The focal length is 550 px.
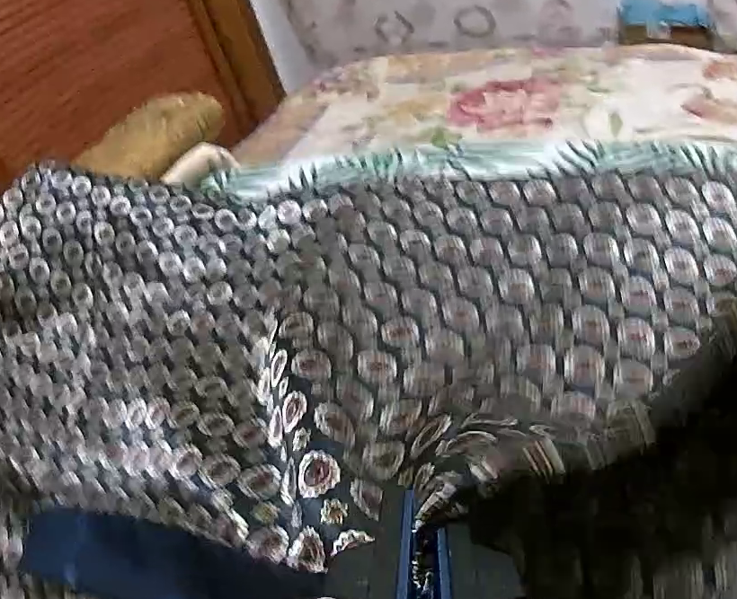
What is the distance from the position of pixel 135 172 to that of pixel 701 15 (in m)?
1.808

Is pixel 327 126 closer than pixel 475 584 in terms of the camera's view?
No

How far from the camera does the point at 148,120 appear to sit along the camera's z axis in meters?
0.496

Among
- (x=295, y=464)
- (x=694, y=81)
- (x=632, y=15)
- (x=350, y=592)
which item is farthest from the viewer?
(x=632, y=15)

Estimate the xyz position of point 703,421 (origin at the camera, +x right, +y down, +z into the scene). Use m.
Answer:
(0.119, 0.041, 0.170)

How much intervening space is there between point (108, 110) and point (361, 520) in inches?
43.58

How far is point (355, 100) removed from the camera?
4.248 feet

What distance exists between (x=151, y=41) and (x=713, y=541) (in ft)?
4.346

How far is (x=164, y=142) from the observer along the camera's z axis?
1.507 ft

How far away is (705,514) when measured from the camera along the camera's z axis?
145 mm

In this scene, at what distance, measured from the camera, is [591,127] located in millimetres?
920

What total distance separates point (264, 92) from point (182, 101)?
125.6 centimetres

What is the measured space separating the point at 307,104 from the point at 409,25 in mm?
911

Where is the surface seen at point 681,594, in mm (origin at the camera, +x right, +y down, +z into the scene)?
(92, 86, 129)

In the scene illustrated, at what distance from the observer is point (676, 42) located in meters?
1.415

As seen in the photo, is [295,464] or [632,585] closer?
[632,585]

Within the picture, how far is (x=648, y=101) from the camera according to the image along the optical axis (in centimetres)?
95.3

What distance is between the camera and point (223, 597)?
6.91 inches

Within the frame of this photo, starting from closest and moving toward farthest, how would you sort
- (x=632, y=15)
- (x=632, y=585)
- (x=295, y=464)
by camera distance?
(x=632, y=585) → (x=295, y=464) → (x=632, y=15)

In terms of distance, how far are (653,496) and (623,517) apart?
13 millimetres

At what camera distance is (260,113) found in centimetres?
151.8

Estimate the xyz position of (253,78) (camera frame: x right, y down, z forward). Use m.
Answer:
(-0.351, -0.663, 1.558)
